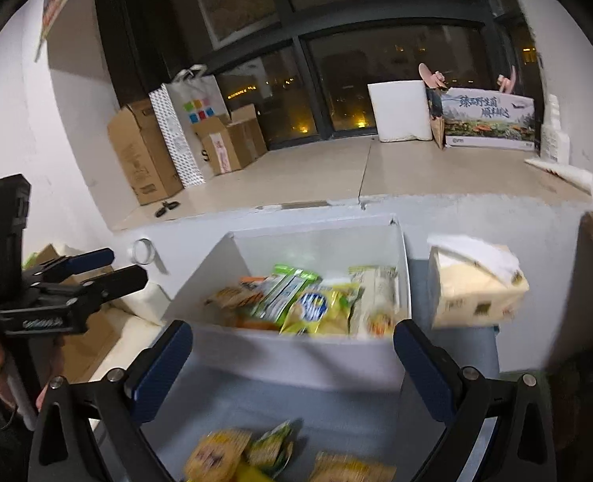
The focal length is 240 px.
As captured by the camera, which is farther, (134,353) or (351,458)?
(134,353)

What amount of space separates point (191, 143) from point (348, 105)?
0.571 m

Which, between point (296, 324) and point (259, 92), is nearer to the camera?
point (296, 324)

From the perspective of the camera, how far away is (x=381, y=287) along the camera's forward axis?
301 mm

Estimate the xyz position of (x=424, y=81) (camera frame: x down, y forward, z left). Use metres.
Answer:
(-0.482, 0.543, -0.386)

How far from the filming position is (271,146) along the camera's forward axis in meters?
0.950

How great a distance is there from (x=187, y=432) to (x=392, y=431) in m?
0.261

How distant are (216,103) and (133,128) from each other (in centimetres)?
35.3

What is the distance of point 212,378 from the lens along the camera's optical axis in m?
0.303

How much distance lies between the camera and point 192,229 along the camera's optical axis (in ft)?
1.826

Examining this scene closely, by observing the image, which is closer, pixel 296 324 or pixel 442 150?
pixel 296 324

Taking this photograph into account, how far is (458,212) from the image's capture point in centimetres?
32.2

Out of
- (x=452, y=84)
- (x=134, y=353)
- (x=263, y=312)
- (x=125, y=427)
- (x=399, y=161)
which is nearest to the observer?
(x=125, y=427)

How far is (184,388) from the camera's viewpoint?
0.293 meters

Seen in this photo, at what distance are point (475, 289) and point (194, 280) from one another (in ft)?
1.234

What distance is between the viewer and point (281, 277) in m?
0.391

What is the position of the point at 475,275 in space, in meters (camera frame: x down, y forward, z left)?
(0.038, 0.234, -0.216)

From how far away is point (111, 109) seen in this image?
2.274ft

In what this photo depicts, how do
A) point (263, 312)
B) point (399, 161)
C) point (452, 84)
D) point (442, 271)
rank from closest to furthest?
point (442, 271)
point (263, 312)
point (399, 161)
point (452, 84)

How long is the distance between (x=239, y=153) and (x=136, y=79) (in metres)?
0.783

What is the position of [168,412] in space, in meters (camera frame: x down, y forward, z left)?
(0.251, 0.257, 0.188)

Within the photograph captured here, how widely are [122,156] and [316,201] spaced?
2.740 ft

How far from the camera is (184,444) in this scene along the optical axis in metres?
0.212
